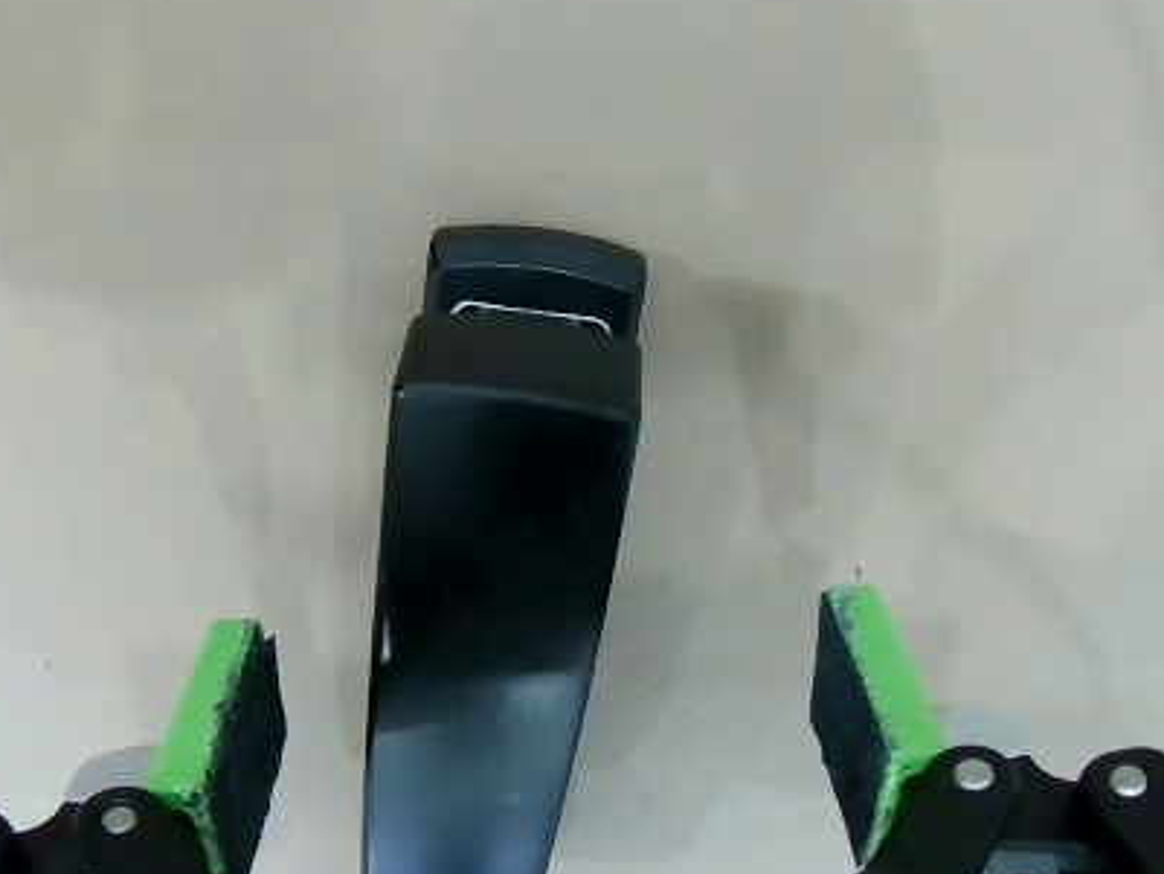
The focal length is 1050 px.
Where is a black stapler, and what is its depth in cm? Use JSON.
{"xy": [515, 399], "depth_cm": 11.4}
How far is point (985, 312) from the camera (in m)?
0.163
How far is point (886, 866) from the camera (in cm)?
8.5
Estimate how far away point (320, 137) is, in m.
0.163
